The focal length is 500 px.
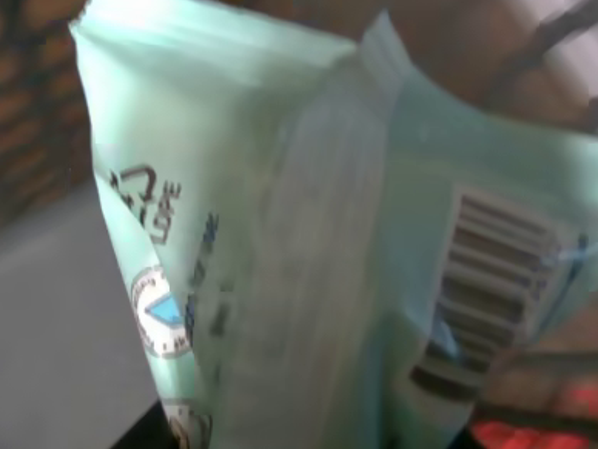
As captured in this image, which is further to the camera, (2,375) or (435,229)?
(2,375)

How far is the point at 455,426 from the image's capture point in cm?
6.8

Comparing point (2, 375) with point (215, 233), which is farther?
point (2, 375)

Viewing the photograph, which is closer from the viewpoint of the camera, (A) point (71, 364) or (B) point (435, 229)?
(B) point (435, 229)

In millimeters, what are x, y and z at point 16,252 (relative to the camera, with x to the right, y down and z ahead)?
(-185, 18, 325)

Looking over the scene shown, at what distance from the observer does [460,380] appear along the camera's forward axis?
0.069 metres

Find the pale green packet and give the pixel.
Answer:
[324, 239]

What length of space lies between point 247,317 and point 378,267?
0.79 inches

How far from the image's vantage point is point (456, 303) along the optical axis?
71 mm

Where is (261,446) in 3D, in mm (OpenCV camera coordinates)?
(-5, 30, 67)

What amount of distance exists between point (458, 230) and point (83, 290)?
0.312 metres

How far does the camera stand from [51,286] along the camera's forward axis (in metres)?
0.327

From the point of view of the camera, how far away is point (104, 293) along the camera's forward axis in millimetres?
336

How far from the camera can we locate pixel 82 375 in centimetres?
31.4

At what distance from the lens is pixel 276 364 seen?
2.73 inches

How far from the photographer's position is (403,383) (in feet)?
0.229

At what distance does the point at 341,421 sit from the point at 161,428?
0.025m
